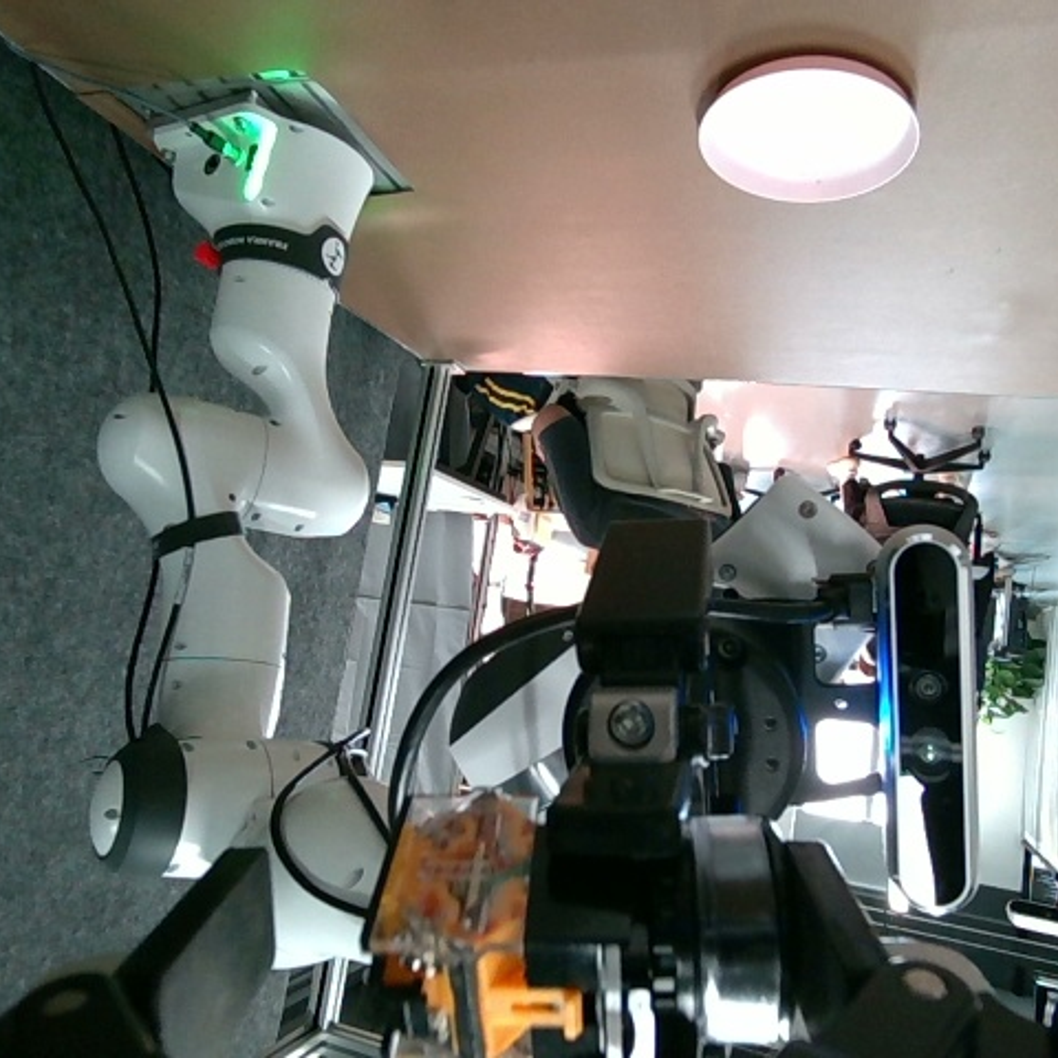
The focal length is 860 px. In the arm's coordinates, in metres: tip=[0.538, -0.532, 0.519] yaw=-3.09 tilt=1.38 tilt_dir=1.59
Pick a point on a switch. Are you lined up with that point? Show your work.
Switch: pixel (459, 884)
Where the gripper would land if it went straight down: (535, 811)
Offset right in the image ≈ -0.011 m
Offset up in the image ≈ 0.015 m, ignoring height (the point only appears below the landing spot because of the viewpoint)
Image right, in the arm's axes = (cos(yaw), sin(yaw)) = (cos(-3.09), sin(-3.09)) = (-0.999, -0.052)
Image up, in the arm's axes = (-sin(yaw), cos(yaw)) = (0.052, -0.999)
Move = offset right × image right + offset up × image up = -0.011 × (-0.999, -0.052) + 0.015 × (0.052, -0.999) = (0.012, -0.014) m
Target = tip + move = (0.538, -0.532) + (0.012, -0.014) = (0.550, -0.546) m
Length of the move = √(0.012² + (-0.014)²) = 0.018 m
Lined up (within 0.02 m)? 0.018 < 0.02, so yes
